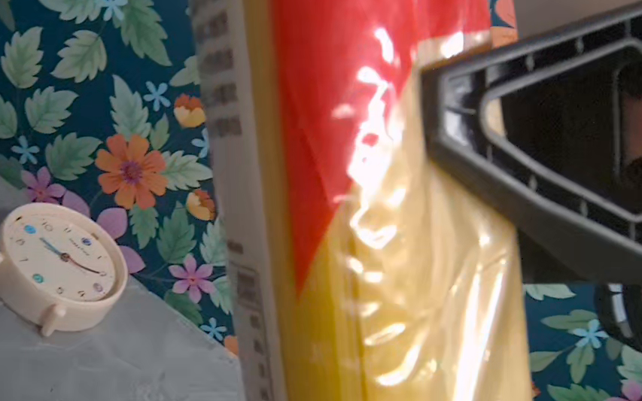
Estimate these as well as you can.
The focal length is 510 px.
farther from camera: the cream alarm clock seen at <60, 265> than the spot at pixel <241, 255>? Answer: Yes.
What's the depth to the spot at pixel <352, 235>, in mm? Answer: That's 87 millimetres.
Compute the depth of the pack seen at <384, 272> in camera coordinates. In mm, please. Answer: About 90 millimetres.
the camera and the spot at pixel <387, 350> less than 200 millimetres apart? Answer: Yes.
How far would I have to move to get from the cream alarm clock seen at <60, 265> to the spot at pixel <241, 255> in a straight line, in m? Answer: Looks like 0.413 metres.
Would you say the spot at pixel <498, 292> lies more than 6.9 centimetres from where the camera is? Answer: Yes.
